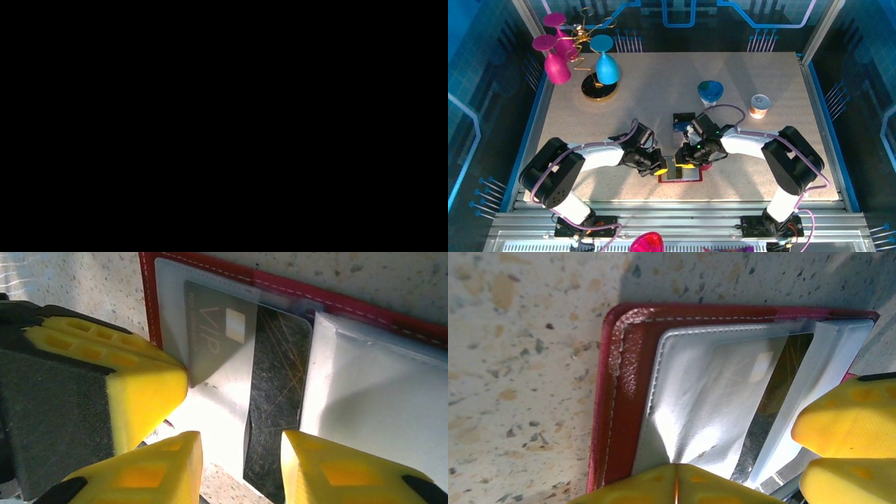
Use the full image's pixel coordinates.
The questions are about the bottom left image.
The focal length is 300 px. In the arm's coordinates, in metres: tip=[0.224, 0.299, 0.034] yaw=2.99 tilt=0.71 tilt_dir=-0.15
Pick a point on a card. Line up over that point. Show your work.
Card: at (279, 377)
Going straight down, the gripper lands at: (276, 412)
Error right in the image ≈ 0.000 m
Error up in the image ≈ 0.014 m
Image right, in the arm's axes = (cos(yaw), sin(yaw)) = (cos(2.99), sin(2.99)) = (-0.989, 0.151)
Image up, in the arm's axes = (-sin(yaw), cos(yaw)) = (-0.151, -0.989)
Move = error right × image right + error up × image up = 0.000 × (-0.989, 0.151) + 0.014 × (-0.151, -0.989) = (-0.002, -0.014) m
New position = tip + move = (0.224, 0.299) + (-0.002, -0.014) = (0.222, 0.285) m
Distance to move = √((-0.002)² + (-0.014)²) = 0.014 m
Lined up before moving (within 0.02 m)? 0.014 < 0.02, so yes
